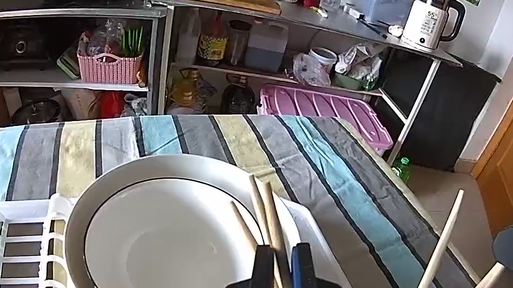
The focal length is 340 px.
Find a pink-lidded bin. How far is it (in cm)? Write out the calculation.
Position in the image: (277, 99)
Edges: (260, 89), (388, 133)
Span in pixels = sqrt((388 - 260)^2 + (133 - 89)^2) = 135 px
Physical span ≈ 58.4 cm
Depth = focal length * physical span / span in pixels = 340 * 58.4 / 135 = 147.1 cm
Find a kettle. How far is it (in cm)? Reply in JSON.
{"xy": [428, 16], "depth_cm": 108.1}
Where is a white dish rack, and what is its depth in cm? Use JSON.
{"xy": [0, 286], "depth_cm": 19.4}
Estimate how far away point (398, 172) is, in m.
1.46
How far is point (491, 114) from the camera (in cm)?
176.0
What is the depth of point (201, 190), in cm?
24.6
